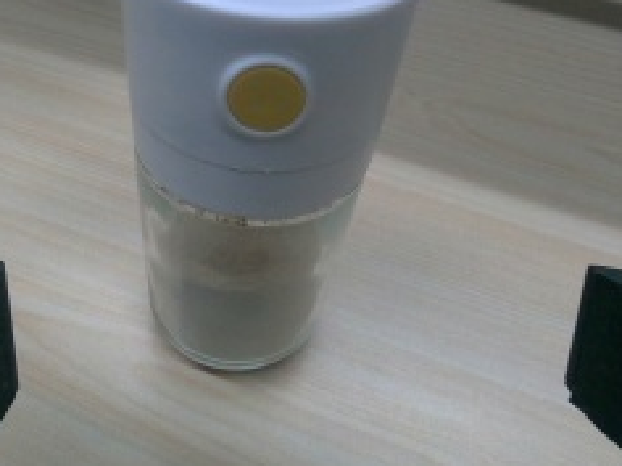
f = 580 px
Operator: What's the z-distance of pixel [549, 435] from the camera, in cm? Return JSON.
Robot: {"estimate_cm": 18.9}
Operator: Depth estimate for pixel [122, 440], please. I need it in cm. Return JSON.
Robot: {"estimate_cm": 16.2}
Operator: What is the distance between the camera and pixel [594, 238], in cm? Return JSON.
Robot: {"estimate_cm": 25.4}
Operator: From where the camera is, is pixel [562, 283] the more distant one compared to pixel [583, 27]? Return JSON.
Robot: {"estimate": false}
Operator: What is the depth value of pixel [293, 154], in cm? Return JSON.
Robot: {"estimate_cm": 11.2}
